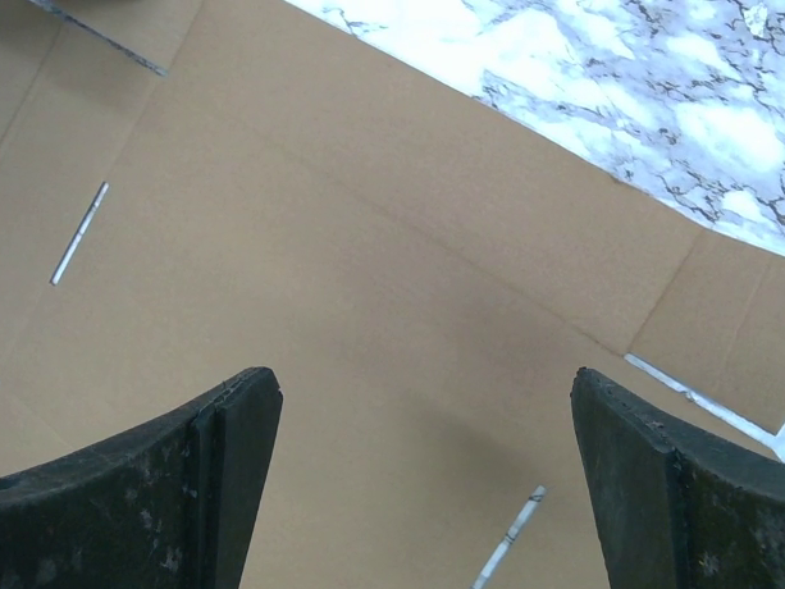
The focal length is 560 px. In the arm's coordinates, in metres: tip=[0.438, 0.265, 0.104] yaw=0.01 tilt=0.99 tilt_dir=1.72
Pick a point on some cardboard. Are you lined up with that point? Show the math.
Cardboard: at (346, 236)
Spot straight below the gripper: (476, 375)
Error right in the picture: about -0.057 m
Error up in the picture: about 0.062 m
Picture right, in the arm's axes = (cos(yaw), sin(yaw)) = (cos(0.01), sin(0.01)) = (1.000, 0.010)
Picture up, in the arm's axes = (-sin(yaw), cos(yaw)) = (-0.010, 1.000)
Move = error right * picture right + error up * picture up = -0.057 * (1.000, 0.010) + 0.062 * (-0.010, 1.000) = (-0.058, 0.061) m
Target = tip + move = (0.438, 0.265) + (-0.058, 0.061) = (0.380, 0.326) m
Distance to move = sqrt((-0.058)^2 + 0.061^2) = 0.084 m
Lined up (within 0.02 m)? 0.084 >= 0.02, so no
